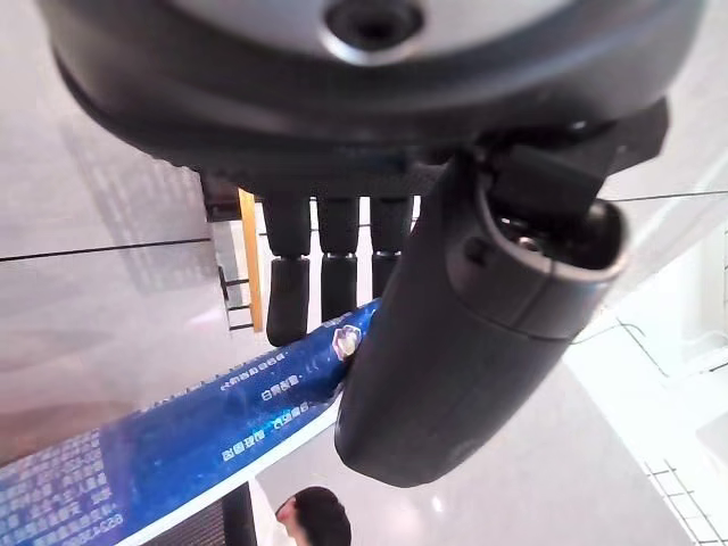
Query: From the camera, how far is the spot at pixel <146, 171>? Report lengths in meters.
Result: 0.37m
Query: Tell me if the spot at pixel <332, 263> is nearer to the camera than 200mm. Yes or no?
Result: yes
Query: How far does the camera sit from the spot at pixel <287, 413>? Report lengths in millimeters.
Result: 103mm
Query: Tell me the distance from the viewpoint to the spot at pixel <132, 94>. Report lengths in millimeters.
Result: 50mm
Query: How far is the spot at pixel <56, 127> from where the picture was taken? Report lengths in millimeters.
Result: 307mm
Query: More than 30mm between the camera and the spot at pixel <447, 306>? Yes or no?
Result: yes
